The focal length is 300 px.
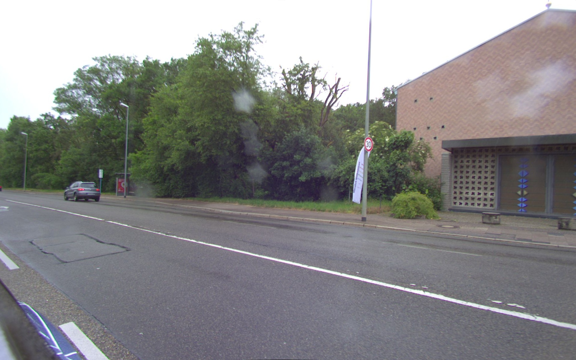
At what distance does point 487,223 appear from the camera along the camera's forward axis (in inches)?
459

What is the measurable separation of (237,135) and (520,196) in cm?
1689

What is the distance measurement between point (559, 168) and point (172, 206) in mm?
24748

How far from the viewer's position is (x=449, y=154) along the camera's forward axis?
17129 millimetres

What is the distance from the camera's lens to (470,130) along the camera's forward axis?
20.4 metres

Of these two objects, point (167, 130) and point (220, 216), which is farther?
point (167, 130)

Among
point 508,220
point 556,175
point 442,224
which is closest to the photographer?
point 442,224

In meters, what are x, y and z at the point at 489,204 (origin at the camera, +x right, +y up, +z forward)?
(11.52, -1.38, 16.74)

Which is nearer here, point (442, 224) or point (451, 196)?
point (442, 224)

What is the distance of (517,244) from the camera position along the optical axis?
8336mm

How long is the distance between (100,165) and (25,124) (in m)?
33.6

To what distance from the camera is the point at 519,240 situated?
8814 mm

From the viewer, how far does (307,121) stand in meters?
23.1

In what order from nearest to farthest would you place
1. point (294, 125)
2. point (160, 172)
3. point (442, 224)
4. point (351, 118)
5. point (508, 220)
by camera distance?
point (442, 224)
point (508, 220)
point (294, 125)
point (160, 172)
point (351, 118)

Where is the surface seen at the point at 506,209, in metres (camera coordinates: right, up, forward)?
(12.15, -1.64, 16.33)

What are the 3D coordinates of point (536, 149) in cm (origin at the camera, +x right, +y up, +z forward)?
(1317, 150, 1558)

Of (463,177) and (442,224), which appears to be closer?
(442,224)

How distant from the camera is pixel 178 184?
2994 centimetres

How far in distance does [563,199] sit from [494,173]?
10.2 ft

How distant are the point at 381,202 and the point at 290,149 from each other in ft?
22.7

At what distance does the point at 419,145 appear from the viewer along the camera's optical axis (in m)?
20.2

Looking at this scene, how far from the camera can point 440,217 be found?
43.9 feet

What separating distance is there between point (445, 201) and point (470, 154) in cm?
310
